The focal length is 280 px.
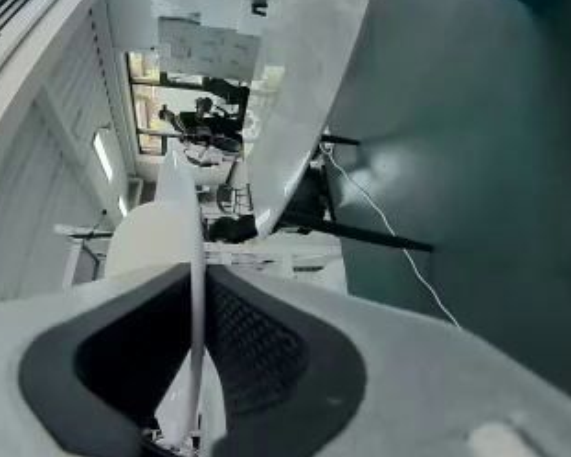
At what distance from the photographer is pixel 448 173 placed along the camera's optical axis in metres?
1.049

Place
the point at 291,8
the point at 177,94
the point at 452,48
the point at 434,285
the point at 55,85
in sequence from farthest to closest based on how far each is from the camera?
1. the point at 177,94
2. the point at 55,85
3. the point at 434,285
4. the point at 452,48
5. the point at 291,8

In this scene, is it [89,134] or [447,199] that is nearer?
[447,199]

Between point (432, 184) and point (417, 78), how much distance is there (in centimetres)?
45.9

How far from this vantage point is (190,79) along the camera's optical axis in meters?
4.301

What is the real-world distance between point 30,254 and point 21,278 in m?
0.286

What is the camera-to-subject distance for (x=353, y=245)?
1.739 metres

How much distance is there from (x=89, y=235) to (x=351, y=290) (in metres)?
1.538

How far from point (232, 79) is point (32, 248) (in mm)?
3688

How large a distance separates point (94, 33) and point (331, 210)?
3.989 metres

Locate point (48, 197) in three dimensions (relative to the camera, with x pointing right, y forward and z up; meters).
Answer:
(-2.701, 2.513, 0.177)

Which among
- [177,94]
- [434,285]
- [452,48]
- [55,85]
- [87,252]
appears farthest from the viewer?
[177,94]

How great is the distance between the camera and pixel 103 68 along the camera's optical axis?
10.889 ft

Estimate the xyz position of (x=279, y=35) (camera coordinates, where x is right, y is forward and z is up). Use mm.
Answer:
(13, 739, 589)

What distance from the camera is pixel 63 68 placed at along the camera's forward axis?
213.9 cm

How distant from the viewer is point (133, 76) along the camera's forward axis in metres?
3.953

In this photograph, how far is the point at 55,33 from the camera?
1.458m

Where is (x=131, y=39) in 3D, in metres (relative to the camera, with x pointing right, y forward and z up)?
(-2.215, 3.010, 2.734)

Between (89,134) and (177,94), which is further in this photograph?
(177,94)

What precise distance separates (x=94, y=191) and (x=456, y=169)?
4.515m

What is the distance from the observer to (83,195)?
3.577 m

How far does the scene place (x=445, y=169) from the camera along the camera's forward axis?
1064mm

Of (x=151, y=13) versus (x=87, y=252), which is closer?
(x=87, y=252)
